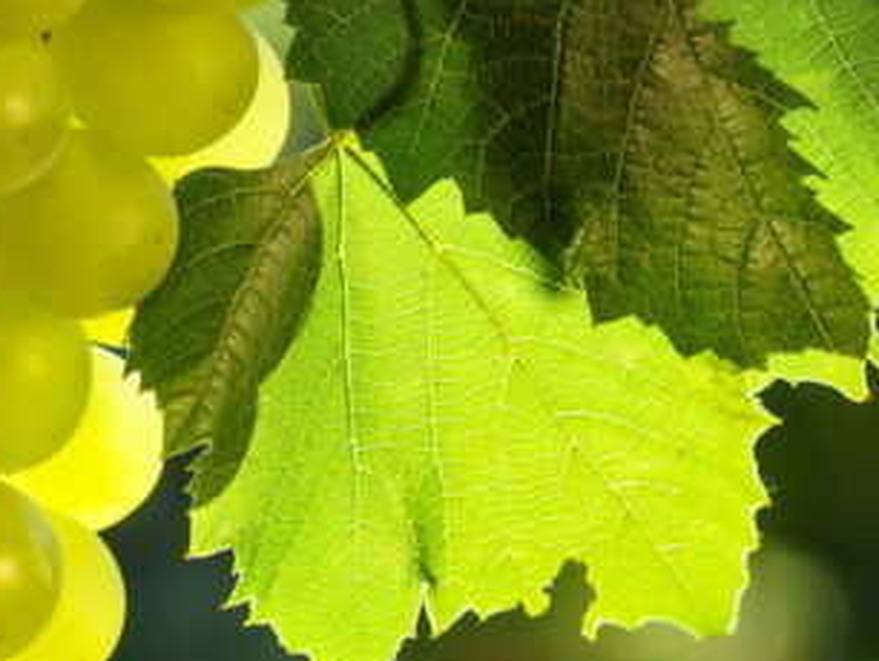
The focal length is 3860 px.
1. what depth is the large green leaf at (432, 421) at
0.391 meters
